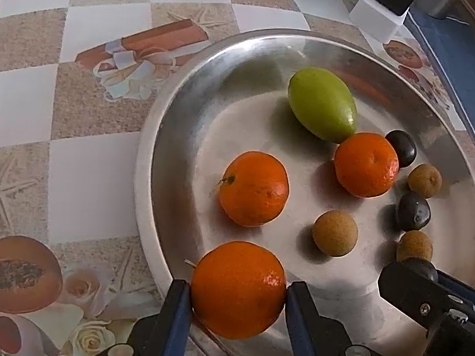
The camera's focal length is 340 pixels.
the orange at (239, 283) real width = 0.03 m
the mandarin at (255, 187) measured width = 0.03 m
less depth (the round metal tray vs the mandarin at (255, 187)) = the mandarin
